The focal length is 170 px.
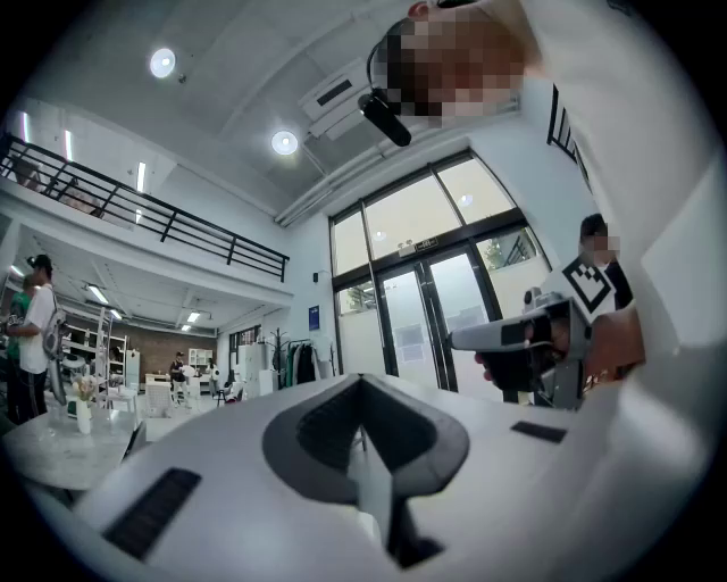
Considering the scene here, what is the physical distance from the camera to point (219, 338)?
6191mm

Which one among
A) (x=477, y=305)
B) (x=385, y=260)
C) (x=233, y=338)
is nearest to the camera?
(x=477, y=305)

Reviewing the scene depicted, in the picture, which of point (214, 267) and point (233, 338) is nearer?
point (214, 267)

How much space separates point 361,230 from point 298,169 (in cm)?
246.0

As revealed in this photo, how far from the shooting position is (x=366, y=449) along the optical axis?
1623 mm

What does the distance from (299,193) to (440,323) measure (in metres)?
4.941

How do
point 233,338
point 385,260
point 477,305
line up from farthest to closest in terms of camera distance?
1. point 233,338
2. point 385,260
3. point 477,305

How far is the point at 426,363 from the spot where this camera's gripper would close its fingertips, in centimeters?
254.3

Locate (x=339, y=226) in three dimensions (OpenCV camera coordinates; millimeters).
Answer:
(-591, -1572, 3995)

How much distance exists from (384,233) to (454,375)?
270.5 cm

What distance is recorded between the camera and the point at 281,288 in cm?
346.6

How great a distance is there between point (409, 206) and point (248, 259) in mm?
3508

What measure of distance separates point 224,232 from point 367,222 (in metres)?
2.967

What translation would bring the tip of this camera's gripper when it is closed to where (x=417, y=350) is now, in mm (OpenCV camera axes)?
(786, 820, 2280)

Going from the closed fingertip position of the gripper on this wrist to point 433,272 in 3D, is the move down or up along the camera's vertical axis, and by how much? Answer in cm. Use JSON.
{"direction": "up", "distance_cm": 35.1}

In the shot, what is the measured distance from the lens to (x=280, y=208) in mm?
4244

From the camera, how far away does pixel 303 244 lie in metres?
3.968

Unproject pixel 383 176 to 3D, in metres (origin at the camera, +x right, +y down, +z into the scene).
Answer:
(0.425, -2.449, 3.253)

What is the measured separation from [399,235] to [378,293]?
115.5cm

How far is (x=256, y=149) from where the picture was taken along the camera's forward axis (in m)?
3.043

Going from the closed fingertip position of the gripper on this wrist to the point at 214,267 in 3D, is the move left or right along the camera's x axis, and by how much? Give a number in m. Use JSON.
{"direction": "left", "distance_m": 2.478}

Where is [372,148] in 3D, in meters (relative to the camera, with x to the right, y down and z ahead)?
(0.169, -2.823, 2.806)

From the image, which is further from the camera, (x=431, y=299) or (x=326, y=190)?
(x=326, y=190)

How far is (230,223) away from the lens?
302.9 centimetres

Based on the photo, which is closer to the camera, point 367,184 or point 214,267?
point 214,267

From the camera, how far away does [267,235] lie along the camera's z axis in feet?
12.728

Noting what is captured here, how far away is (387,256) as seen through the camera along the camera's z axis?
2932 millimetres
